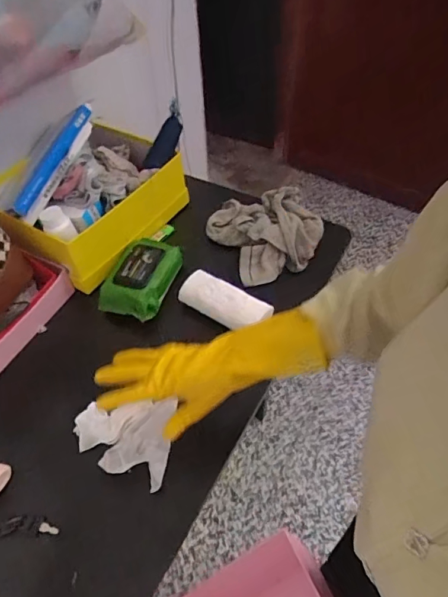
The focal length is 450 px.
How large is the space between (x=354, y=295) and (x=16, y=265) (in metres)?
0.540

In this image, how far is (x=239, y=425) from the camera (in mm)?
615

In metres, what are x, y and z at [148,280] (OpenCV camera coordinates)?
(-0.123, -0.029, 0.726)

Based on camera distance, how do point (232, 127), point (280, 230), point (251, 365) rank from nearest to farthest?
point (251, 365) → point (280, 230) → point (232, 127)

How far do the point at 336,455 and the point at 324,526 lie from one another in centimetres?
20.0

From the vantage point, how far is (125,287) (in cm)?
71.7

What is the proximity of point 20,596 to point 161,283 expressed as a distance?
44.8 centimetres

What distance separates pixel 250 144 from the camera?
2.338 meters

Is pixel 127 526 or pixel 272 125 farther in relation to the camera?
pixel 272 125

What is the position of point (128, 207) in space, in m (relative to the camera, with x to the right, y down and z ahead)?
(-0.166, -0.158, 0.775)

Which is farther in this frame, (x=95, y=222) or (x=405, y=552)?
(x=95, y=222)

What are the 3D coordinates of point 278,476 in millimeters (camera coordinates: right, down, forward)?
(156, 513, 1288)

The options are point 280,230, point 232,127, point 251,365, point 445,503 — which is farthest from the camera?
point 232,127

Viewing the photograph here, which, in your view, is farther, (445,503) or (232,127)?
(232,127)

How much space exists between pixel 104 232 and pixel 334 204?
1.525 m

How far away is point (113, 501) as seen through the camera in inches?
22.54

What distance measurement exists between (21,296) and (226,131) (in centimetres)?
173.9

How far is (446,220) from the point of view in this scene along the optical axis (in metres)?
0.333

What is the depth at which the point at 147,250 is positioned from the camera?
76.8 centimetres

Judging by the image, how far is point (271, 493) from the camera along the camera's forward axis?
1259 mm

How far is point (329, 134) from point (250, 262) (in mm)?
1895

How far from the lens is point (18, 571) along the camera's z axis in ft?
1.698

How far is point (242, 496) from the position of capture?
126.0 centimetres
